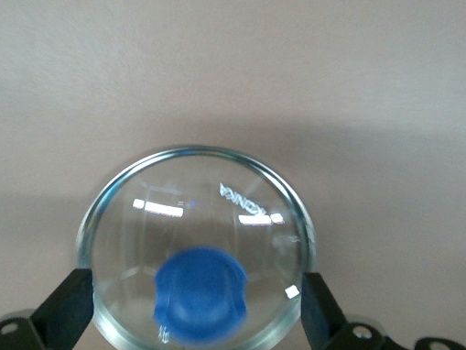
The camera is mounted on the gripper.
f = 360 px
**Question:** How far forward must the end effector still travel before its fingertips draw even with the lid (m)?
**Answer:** Still 0.096m.

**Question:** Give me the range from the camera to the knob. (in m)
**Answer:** 0.207m.

